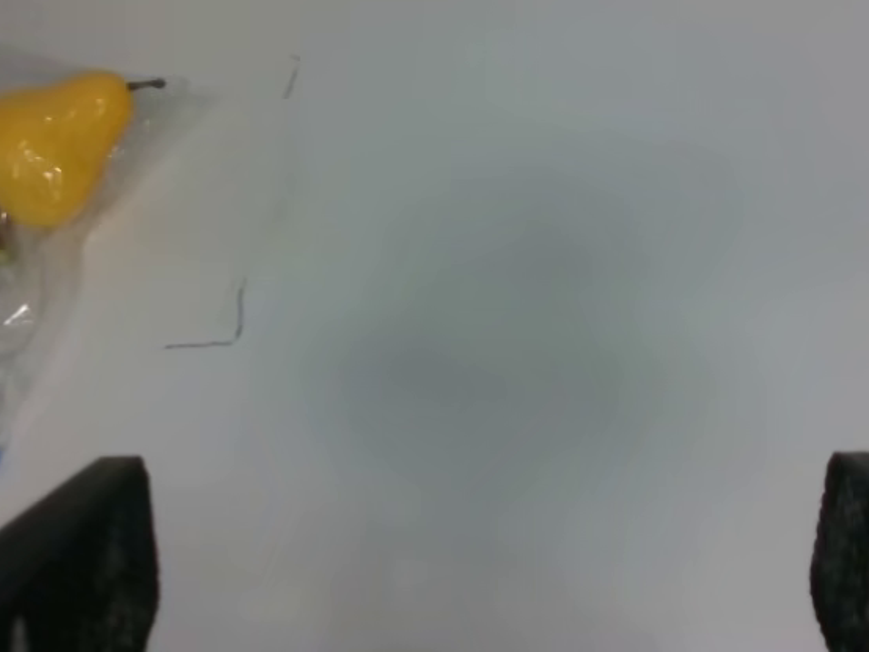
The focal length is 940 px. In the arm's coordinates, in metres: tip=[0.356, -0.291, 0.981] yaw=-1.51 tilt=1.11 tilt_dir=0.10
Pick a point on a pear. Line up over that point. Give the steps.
Pear: at (44, 140)
Where the gripper would land: below the picture
Gap right in the picture ≈ -0.229 m
Gap up in the picture ≈ 0.324 m
Picture right, in the arm's axes = (cos(yaw), sin(yaw)) = (cos(-1.51), sin(-1.51)) = (0.061, -0.998)
Picture up, in the arm's axes = (-sin(yaw), cos(yaw)) = (0.998, 0.061)
Move = gap right × picture right + gap up × picture up = -0.229 × (0.061, -0.998) + 0.324 × (0.998, 0.061) = (0.309, 0.248) m
New position = tip + move = (0.356, -0.291) + (0.309, 0.248) = (0.665, -0.043) m
Distance to move = √(0.309² + 0.248²) = 0.396 m
Lined up already (within 0.02 m)? 0.396 ≥ 0.02, so no
